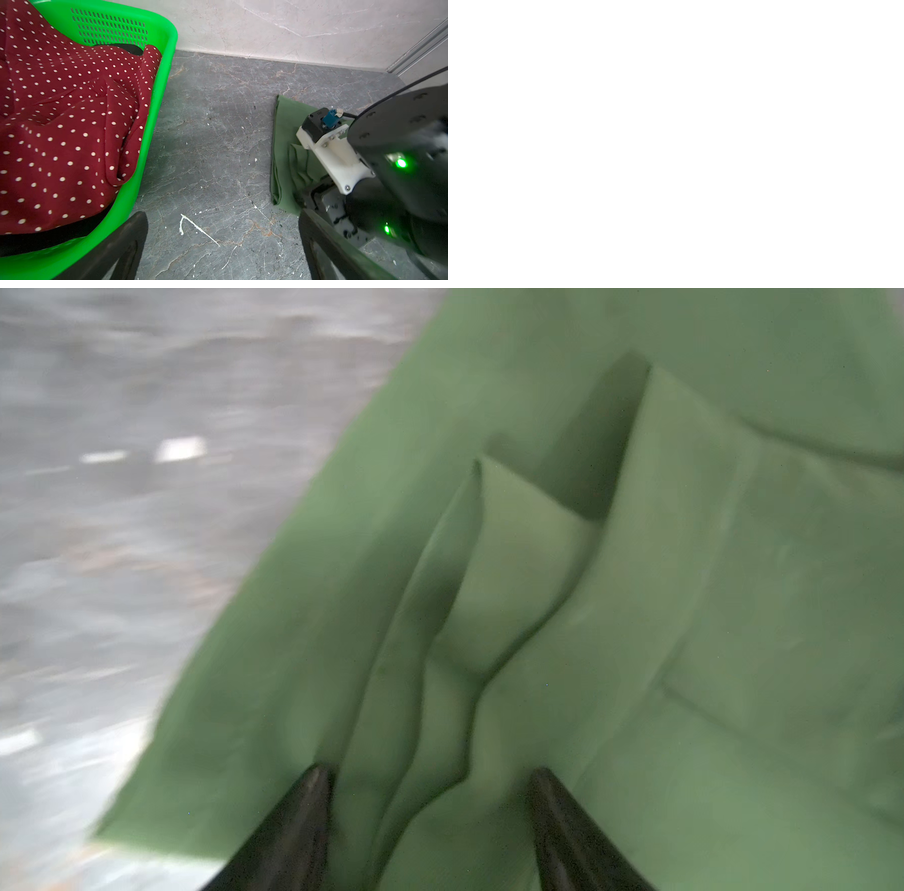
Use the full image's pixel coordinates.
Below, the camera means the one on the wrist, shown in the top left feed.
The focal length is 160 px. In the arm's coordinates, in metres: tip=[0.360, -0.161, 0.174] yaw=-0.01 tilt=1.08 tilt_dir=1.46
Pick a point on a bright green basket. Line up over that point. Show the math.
Bright green basket: at (152, 121)
Going straight down, the gripper lands at: (202, 238)
Gap right in the picture ≈ -0.075 m
Gap up in the picture ≈ 0.105 m
Picture right, in the arm's axes = (cos(yaw), sin(yaw)) = (cos(-0.01), sin(-0.01)) = (1.000, -0.010)
Picture up, in the arm's axes = (-sin(yaw), cos(yaw)) = (0.010, 1.000)
Move = gap right × picture right + gap up × picture up = -0.075 × (1.000, -0.010) + 0.105 × (0.010, 1.000) = (-0.074, 0.106) m
Goal = tip + move = (0.360, -0.161) + (-0.074, 0.106) = (0.286, -0.055) m
Distance to move = √((-0.074)² + 0.106²) = 0.129 m
Lined up before moving (within 0.02 m)? 0.129 ≥ 0.02, so no
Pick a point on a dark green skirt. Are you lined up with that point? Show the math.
Dark green skirt: at (282, 145)
Going straight down, the gripper lands at: (202, 238)
Gap right in the picture ≈ 0.151 m
Gap up in the picture ≈ 0.152 m
Picture right, in the arm's axes = (cos(yaw), sin(yaw)) = (cos(-0.01), sin(-0.01)) = (1.000, -0.010)
Picture up, in the arm's axes = (-sin(yaw), cos(yaw)) = (0.010, 1.000)
Move = gap right × picture right + gap up × picture up = 0.151 × (1.000, -0.010) + 0.152 × (0.010, 1.000) = (0.153, 0.150) m
Goal = tip + move = (0.360, -0.161) + (0.153, 0.150) = (0.513, -0.011) m
Distance to move = √(0.153² + 0.150²) = 0.214 m
Lined up (within 0.02 m)? 0.214 ≥ 0.02, so no
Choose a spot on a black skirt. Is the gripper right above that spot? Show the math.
Black skirt: at (48, 239)
Going straight down, the gripper lands at: (202, 238)
Gap right in the picture ≈ -0.153 m
Gap up in the picture ≈ -0.005 m
Picture right, in the arm's axes = (cos(yaw), sin(yaw)) = (cos(-0.01), sin(-0.01)) = (1.000, -0.010)
Picture up, in the arm's axes = (-sin(yaw), cos(yaw)) = (0.010, 1.000)
Move = gap right × picture right + gap up × picture up = -0.153 × (1.000, -0.010) + (-0.005) × (0.010, 1.000) = (-0.153, -0.003) m
Goal = tip + move = (0.360, -0.161) + (-0.153, -0.003) = (0.207, -0.164) m
Distance to move = √((-0.153)² + (-0.003)²) = 0.153 m
Lined up (within 0.02 m)? 0.153 ≥ 0.02, so no
